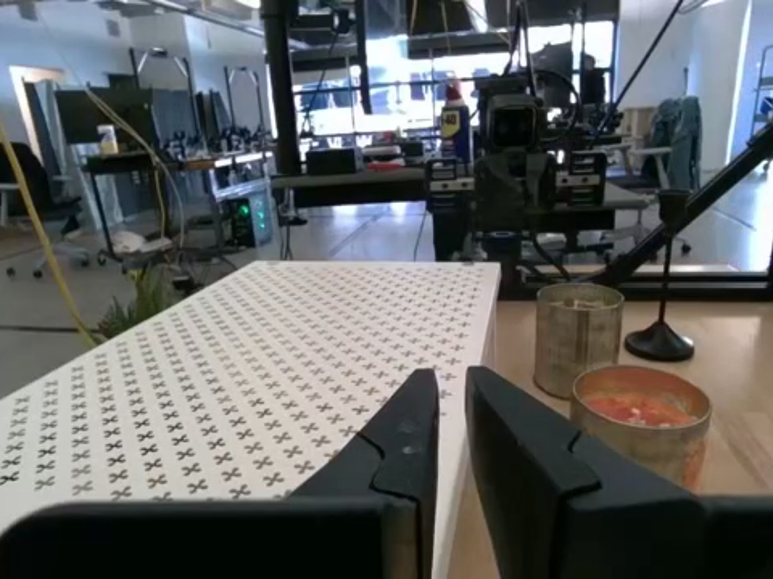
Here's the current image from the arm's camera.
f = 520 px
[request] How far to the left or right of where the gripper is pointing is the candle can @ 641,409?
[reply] right by 0.140 meters
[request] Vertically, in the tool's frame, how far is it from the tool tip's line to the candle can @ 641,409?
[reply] down by 0.120 meters
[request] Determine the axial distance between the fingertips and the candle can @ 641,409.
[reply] 0.180 meters
